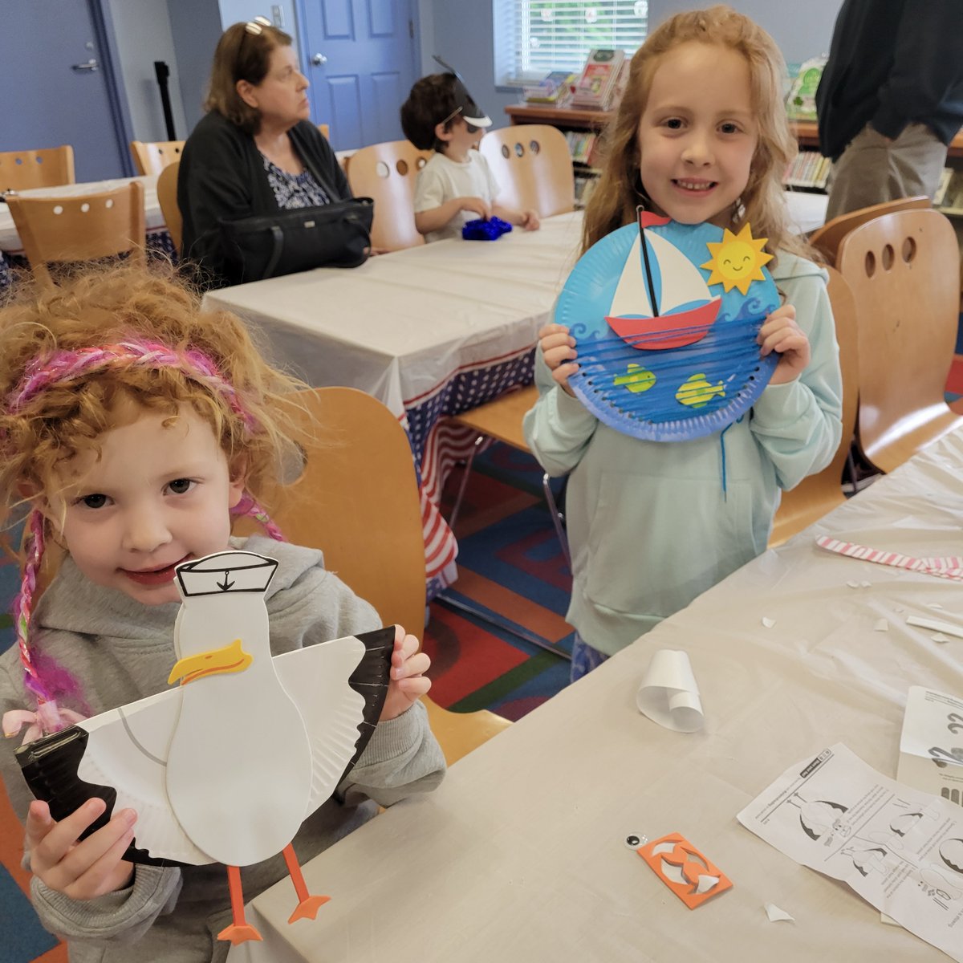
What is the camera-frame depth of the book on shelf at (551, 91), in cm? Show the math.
Edge pixels: (525, 88), (574, 91)
True size across the view ≈ 32.0 cm
Size in the image = √((574 - 525)² + (91 - 88)²) = 49 px
Focal length ≈ 830 px
Depth = focal length × true size / size in the image = 830 × 32.0 / 49 = 542.0 cm
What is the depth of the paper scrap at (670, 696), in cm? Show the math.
Edge pixels: (672, 650), (672, 730)
True size across the view ≈ 7.4 cm
Size in the image = 730 - 650 = 80 px
Depth = focal length × true size / size in the image = 830 × 7.4 / 80 = 76.8 cm
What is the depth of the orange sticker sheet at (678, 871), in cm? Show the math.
Edge pixels: (653, 840), (712, 898)
True size across the view ≈ 6.2 cm
Size in the image = √((712 - 653)² + (898 - 840)²) = 83 px
Depth = focal length × true size / size in the image = 830 × 6.2 / 83 = 62.0 cm
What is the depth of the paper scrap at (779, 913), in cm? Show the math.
Edge pixels: (765, 904), (793, 921)
True size across the view ≈ 2.4 cm
Size in the image = √((793 - 765)² + (921 - 904)²) = 33 px
Depth = focal length × true size / size in the image = 830 × 2.4 / 33 = 60.4 cm
